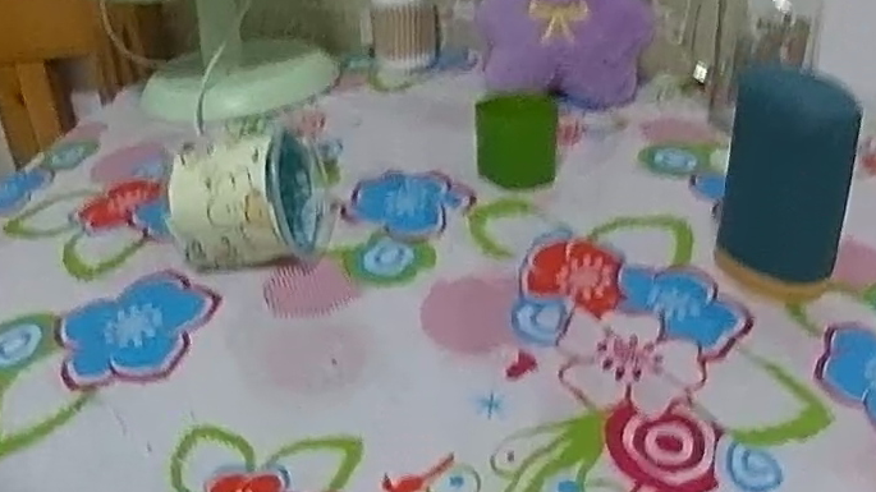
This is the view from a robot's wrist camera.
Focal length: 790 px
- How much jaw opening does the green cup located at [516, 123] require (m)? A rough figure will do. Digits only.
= 0.05
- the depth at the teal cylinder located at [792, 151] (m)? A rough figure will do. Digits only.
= 0.32
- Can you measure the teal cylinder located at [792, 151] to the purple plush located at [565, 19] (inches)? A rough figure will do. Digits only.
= 11
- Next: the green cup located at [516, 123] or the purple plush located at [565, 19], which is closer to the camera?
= green cup
